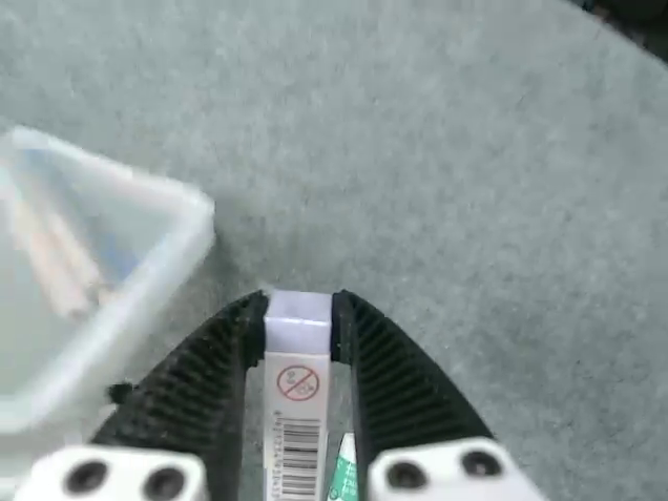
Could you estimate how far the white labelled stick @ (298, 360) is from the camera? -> 12.9 cm
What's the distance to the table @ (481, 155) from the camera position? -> 32.9 cm
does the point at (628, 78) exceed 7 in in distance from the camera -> yep
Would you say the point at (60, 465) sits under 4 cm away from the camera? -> nope
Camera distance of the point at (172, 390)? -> 9.5 cm
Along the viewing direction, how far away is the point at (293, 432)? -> 13.9 cm
